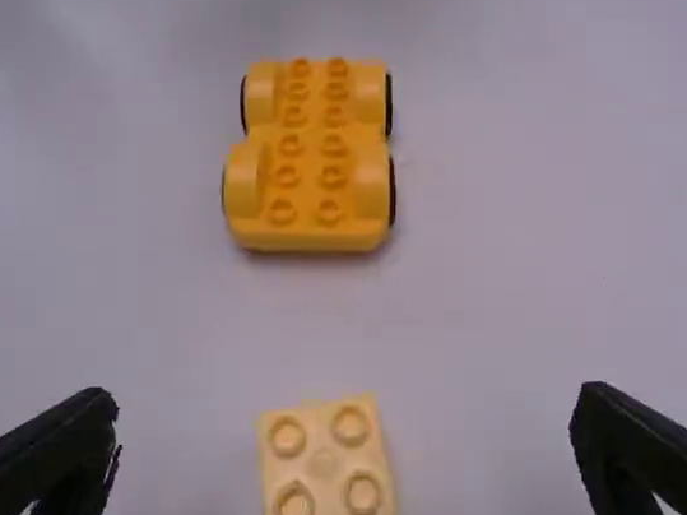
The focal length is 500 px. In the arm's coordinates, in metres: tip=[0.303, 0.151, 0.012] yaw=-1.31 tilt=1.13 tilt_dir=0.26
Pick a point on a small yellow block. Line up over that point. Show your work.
Small yellow block: at (330, 469)
Spot straight below the gripper: (347, 466)
Offset right in the picture ≈ -0.004 m
Offset up in the picture ≈ -0.001 m
Picture right, in the arm's axes = (cos(yaw), sin(yaw)) = (cos(-1.31), sin(-1.31)) = (0.258, -0.966)
Picture up, in the arm's axes = (-sin(yaw), cos(yaw)) = (0.966, 0.258)
Move = offset right × picture right + offset up × picture up = -0.004 × (0.258, -0.966) + (-0.001) × (0.966, 0.258) = (-0.002, 0.004) m
New position = tip + move = (0.303, 0.151) + (-0.002, 0.004) = (0.301, 0.155) m
Length of the move = √((-0.002)² + 0.004²) = 0.004 m
Lined up before moving (within 0.02 m)? 0.004 < 0.02, so yes
